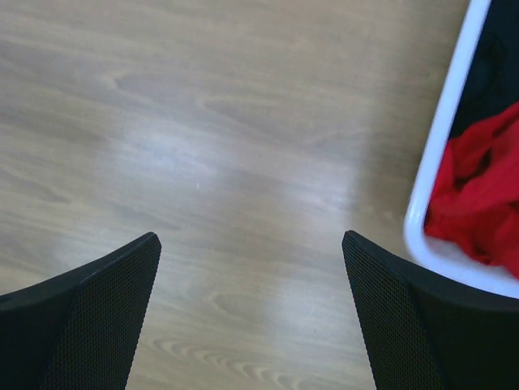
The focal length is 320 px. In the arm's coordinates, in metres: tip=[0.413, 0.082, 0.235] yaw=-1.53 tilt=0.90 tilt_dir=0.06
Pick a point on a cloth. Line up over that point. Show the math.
Cloth: at (473, 211)
Spot straight below the gripper: (260, 219)
Error right in the picture ≈ 0.171 m
Error up in the picture ≈ 0.009 m
Picture right, in the arm's axes = (cos(yaw), sin(yaw)) = (cos(-1.53), sin(-1.53)) = (0.041, -0.999)
Picture up, in the arm's axes = (-sin(yaw), cos(yaw)) = (0.999, 0.041)
Move = error right · picture right + error up · picture up = 0.171 · (0.041, -0.999) + 0.009 · (0.999, 0.041) = (0.016, -0.170) m
Target = tip + move = (0.413, 0.082) + (0.016, -0.170) = (0.429, -0.088) m
Distance to move = √(0.016² + (-0.170)²) = 0.171 m
Lined up before moving (within 0.02 m)? 0.171 ≥ 0.02, so no
